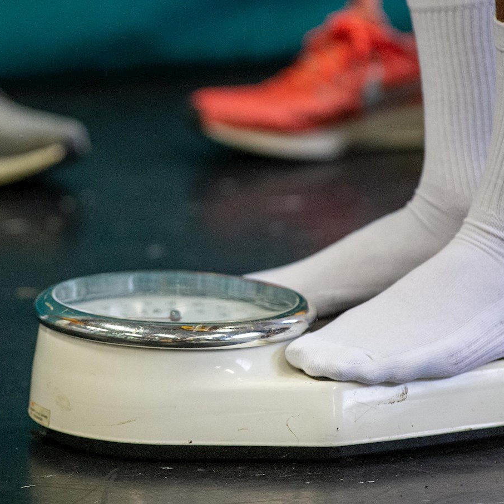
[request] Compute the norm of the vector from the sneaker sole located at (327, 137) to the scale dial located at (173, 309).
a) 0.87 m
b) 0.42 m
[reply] a) 0.87 m
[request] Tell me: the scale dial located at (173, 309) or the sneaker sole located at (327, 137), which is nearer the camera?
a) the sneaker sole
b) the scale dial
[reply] b) the scale dial
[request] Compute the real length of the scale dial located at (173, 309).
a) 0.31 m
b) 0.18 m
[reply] b) 0.18 m
